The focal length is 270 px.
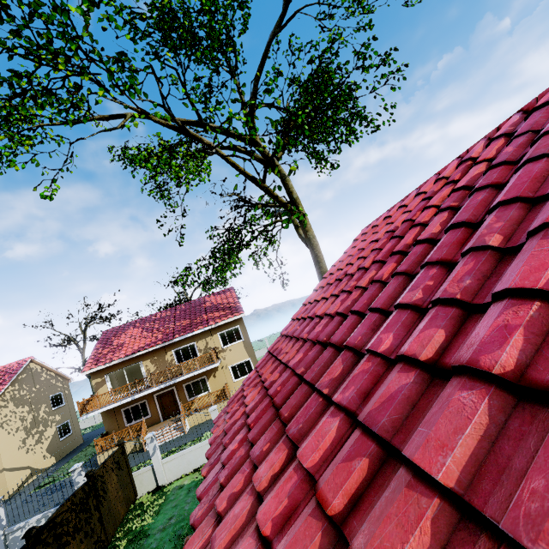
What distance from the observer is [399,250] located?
3492 millimetres

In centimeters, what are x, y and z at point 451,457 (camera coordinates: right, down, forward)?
(72, 74, 111)

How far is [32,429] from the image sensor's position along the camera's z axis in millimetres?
23953

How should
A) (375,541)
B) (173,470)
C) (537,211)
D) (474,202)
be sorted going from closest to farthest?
(375,541) → (537,211) → (474,202) → (173,470)

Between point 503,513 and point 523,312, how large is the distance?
0.85 meters

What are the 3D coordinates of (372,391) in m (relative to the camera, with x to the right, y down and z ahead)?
(0.73, 0.87, 2.03)

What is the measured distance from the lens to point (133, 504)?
39.6 ft

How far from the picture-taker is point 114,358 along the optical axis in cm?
2217

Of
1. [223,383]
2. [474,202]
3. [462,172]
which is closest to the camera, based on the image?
[474,202]

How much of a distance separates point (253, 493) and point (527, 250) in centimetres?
270

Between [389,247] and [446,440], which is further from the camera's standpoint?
[389,247]

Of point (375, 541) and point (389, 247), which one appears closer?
point (375, 541)

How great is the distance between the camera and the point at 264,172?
19047mm

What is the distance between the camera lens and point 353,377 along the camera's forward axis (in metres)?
2.21

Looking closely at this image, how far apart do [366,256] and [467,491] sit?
14.1ft

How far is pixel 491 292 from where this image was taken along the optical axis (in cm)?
169

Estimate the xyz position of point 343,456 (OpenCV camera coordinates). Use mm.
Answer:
(414, 1092, 1645)

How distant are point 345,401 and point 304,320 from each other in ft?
12.3

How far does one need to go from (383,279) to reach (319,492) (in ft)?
7.86

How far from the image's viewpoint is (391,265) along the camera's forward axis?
3.43 metres

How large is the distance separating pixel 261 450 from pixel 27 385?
3266 cm

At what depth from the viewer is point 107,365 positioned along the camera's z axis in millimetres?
21984
